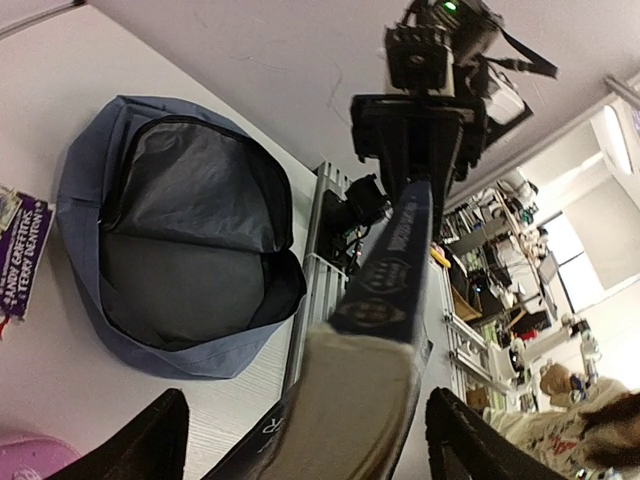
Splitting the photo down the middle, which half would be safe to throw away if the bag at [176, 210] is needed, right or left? Right
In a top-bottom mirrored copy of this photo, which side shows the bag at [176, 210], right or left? Left
